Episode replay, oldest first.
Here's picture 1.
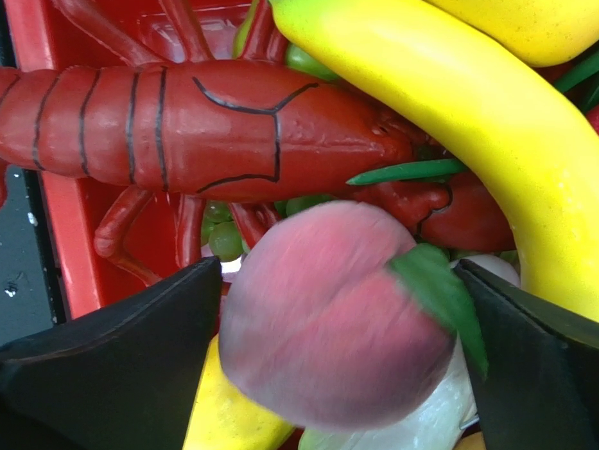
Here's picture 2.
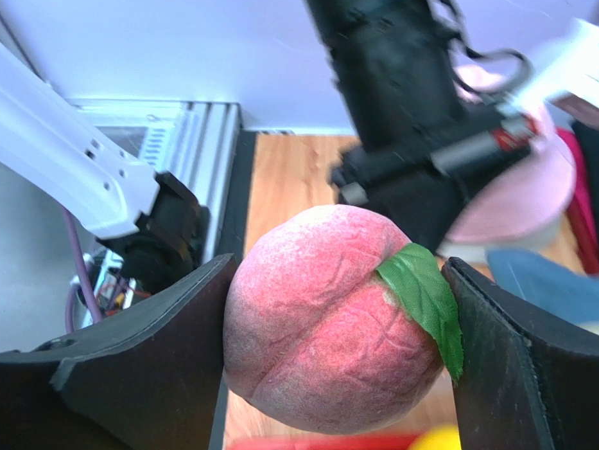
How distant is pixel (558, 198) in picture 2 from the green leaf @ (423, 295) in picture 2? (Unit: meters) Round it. Just about 0.45 meters.
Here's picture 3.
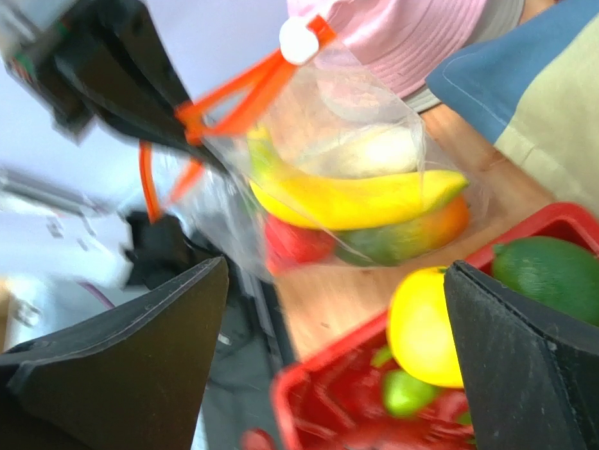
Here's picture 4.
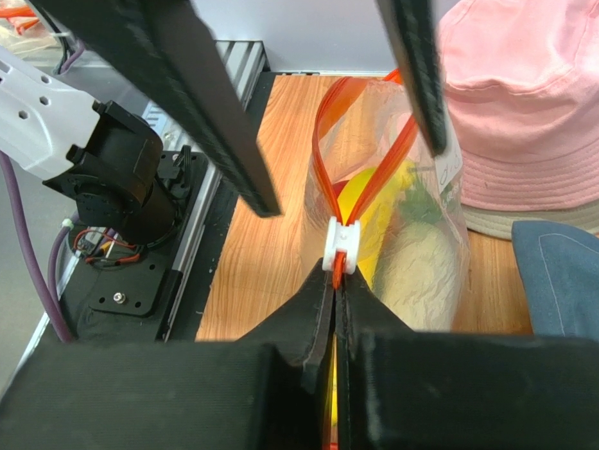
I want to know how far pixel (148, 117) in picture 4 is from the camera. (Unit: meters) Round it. About 0.57 meters.
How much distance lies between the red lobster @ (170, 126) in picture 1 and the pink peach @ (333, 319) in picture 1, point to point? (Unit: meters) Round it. About 0.08 meters apart.
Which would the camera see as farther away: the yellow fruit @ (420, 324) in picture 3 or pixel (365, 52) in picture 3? Pixel (365, 52) in picture 3 is more distant.
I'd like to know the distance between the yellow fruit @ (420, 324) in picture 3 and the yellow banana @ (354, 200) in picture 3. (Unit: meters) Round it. The distance is about 0.09 meters.
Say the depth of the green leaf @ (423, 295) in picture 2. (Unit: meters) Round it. 0.12 meters or so.
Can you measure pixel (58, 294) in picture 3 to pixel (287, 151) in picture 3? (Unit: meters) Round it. Estimated: 0.76 meters.
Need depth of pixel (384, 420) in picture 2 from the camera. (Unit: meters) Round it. 0.12 meters.
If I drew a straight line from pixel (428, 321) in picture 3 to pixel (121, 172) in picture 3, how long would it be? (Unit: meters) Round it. Just about 0.70 meters.
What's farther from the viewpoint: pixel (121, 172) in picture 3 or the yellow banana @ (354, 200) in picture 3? It's pixel (121, 172) in picture 3.
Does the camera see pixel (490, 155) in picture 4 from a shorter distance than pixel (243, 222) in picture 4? Yes
